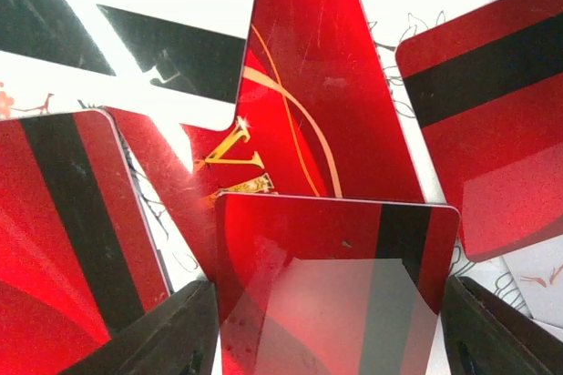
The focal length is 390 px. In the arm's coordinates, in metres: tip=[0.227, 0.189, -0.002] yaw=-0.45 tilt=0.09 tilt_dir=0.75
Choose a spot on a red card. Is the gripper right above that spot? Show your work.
Red card: pixel (558, 81)
Where the gripper would land: (333, 299)
Offset right in the image ≈ 0.045 m
Offset up in the image ≈ 0.052 m
Image right, in the arm's axes = (cos(yaw), sin(yaw)) = (cos(-0.45), sin(-0.45)) = (0.900, -0.435)
Image up, in the arm's axes = (-sin(yaw), cos(yaw)) = (0.435, 0.900)
Move = offset right · image right + offset up · image up = 0.045 · (0.900, -0.435) + 0.052 · (0.435, 0.900) = (0.063, 0.027) m
Target = tip + move = (0.227, 0.189) + (0.063, 0.027) = (0.290, 0.216) m
Distance to move = √(0.063² + 0.027²) = 0.069 m
Lined up (within 0.02 m)? 0.069 ≥ 0.02, so no
